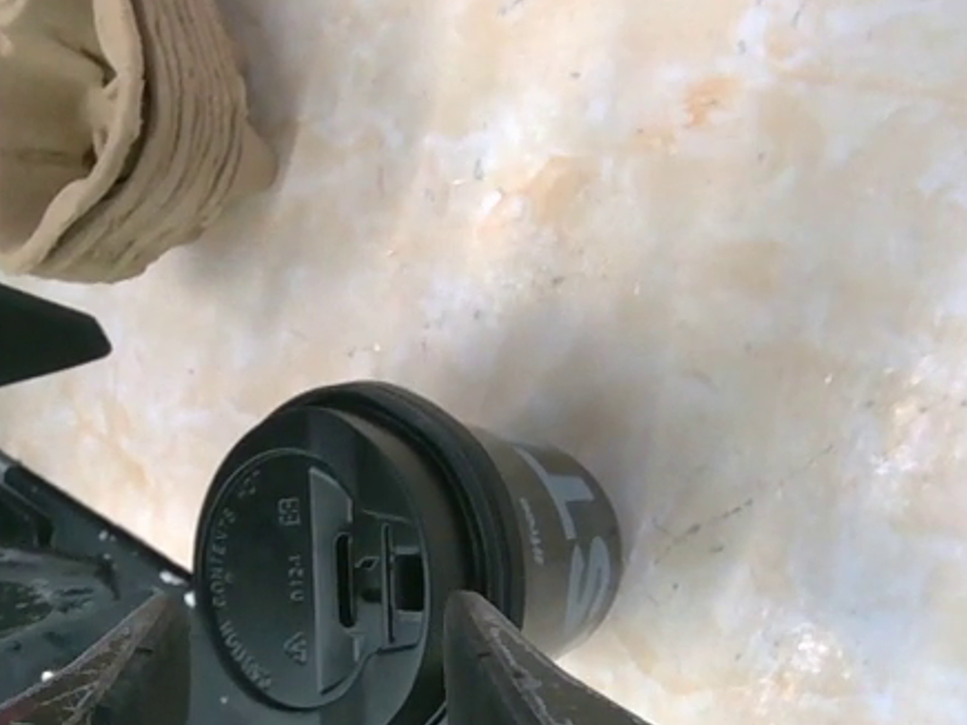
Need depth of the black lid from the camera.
The z-distance from the camera to the black lid is 215 millimeters.
